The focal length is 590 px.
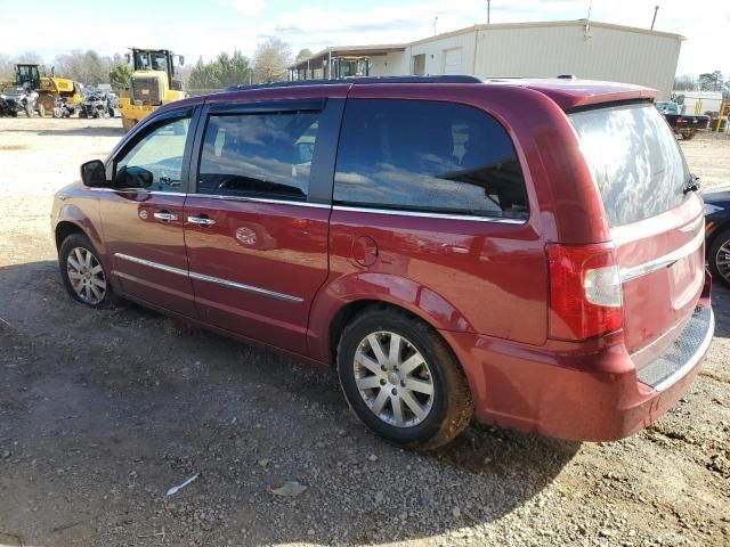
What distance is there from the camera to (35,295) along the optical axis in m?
5.36

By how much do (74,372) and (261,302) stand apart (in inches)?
58.9

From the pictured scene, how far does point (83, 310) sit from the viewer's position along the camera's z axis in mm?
5031

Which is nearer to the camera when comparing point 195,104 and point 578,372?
point 578,372

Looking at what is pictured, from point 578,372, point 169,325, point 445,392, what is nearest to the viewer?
point 578,372

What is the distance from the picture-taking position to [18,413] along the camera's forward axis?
3436 mm

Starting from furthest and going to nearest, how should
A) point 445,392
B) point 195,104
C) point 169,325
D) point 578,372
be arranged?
point 169,325
point 195,104
point 445,392
point 578,372

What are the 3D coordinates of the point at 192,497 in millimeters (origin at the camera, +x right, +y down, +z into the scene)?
(-806, 1046, 2742)

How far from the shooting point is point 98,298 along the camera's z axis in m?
5.03

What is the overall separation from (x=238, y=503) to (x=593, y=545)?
5.11 ft

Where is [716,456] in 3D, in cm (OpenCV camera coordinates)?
(181, 94, 302)

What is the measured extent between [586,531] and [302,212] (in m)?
2.03

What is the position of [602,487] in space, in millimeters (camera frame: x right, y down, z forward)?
(1131, 1017, 2795)

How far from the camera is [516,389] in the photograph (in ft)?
8.40

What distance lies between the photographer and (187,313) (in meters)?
4.11

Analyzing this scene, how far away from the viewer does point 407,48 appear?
113 ft

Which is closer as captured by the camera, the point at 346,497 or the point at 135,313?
the point at 346,497

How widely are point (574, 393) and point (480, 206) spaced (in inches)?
34.3

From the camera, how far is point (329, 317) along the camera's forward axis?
3.17 meters

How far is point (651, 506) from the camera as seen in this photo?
266 centimetres

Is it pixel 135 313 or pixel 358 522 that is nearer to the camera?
pixel 358 522

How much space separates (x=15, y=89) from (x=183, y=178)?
3952cm

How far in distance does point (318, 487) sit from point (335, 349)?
78cm
